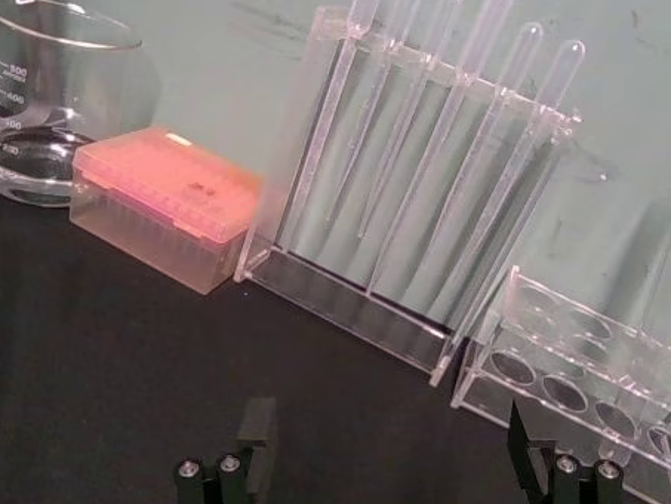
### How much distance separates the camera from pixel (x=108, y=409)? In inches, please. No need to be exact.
11 inches

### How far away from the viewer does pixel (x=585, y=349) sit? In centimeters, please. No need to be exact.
36 centimeters

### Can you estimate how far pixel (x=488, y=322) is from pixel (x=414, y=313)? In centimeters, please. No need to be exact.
6 centimeters

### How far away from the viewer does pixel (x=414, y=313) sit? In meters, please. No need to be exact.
0.43 meters

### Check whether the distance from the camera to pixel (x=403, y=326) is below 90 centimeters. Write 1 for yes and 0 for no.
1

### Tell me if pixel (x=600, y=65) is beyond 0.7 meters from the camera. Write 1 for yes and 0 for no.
0

